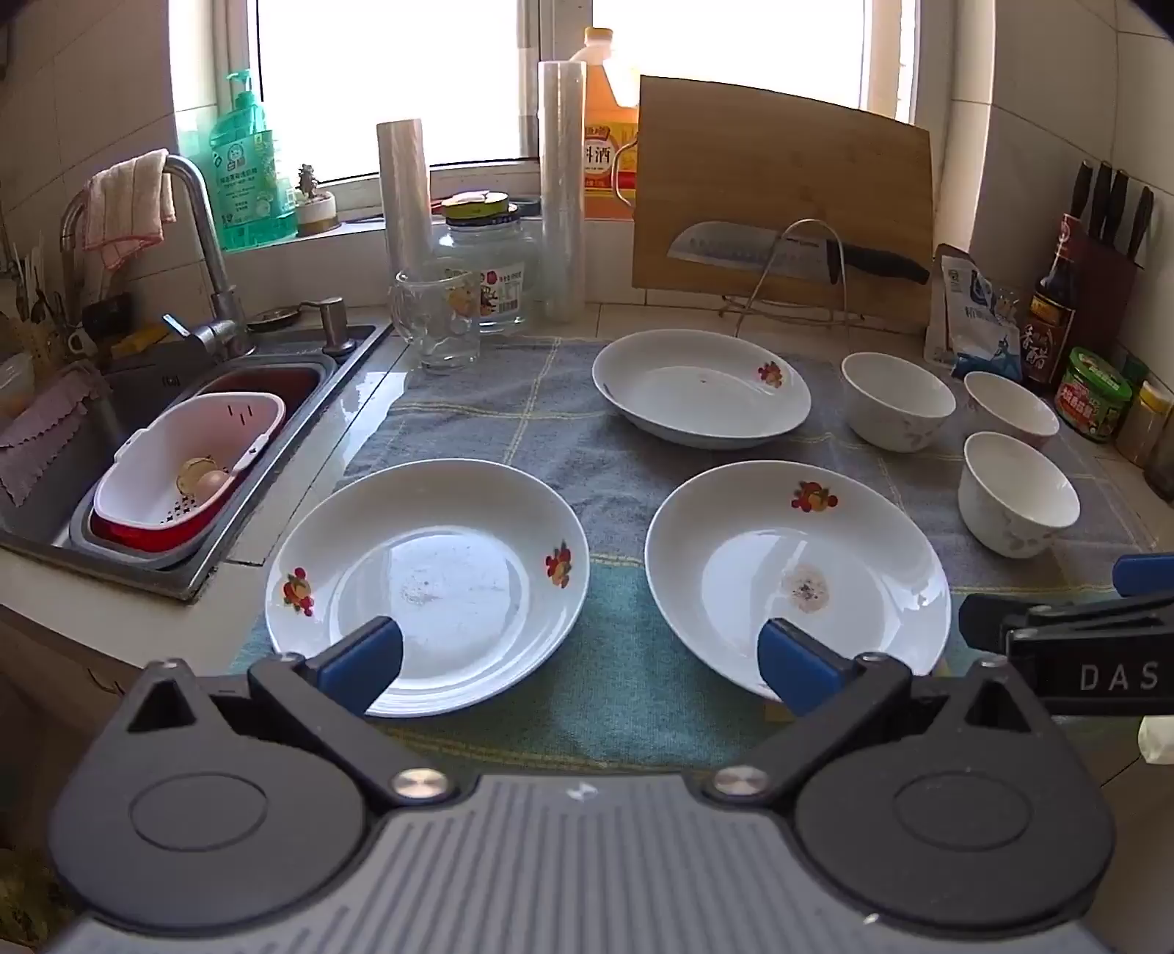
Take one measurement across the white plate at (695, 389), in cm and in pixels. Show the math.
Physical size ≈ 18.0 cm
Edge pixels: (592, 371), (810, 407)
Size in pixels = √((810 - 592)² + (407 - 371)²) = 221 px
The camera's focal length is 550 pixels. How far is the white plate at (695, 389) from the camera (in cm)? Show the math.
Depth = focal length · physical size / size in pixels = 550 · 18.0 / 221 = 44.8 cm
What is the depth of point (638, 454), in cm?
39.9
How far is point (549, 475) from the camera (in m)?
0.376
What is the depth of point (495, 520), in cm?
33.2
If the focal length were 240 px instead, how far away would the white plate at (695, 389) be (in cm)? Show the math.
Depth = focal length · physical size / size in pixels = 240 · 18.0 / 221 = 19.5 cm
